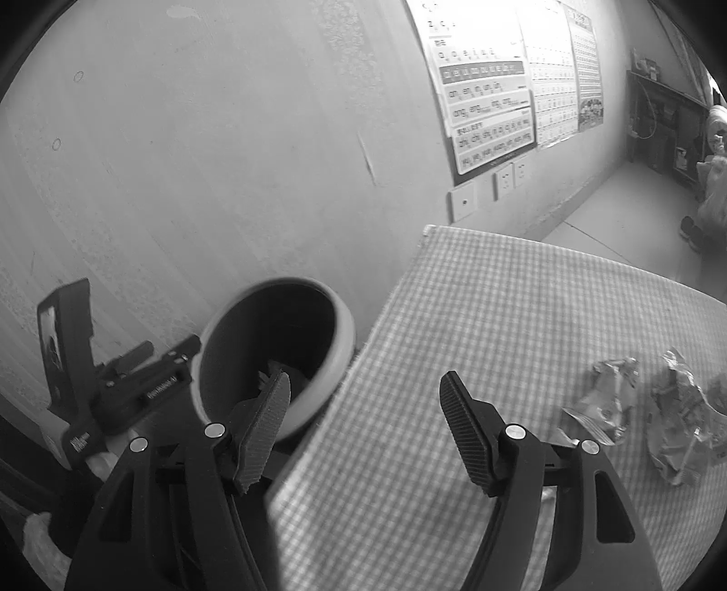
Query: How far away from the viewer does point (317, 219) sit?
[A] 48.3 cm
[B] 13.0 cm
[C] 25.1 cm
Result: A
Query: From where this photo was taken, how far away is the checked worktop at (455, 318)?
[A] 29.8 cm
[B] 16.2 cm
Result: A
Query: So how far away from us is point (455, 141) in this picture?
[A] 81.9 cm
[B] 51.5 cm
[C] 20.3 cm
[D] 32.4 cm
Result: B
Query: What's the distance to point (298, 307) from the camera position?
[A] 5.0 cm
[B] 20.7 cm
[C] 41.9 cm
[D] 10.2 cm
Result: C
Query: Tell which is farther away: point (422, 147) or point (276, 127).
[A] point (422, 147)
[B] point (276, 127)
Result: A
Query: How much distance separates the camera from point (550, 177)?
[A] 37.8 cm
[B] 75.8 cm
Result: B
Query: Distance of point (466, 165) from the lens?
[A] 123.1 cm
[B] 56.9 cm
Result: B
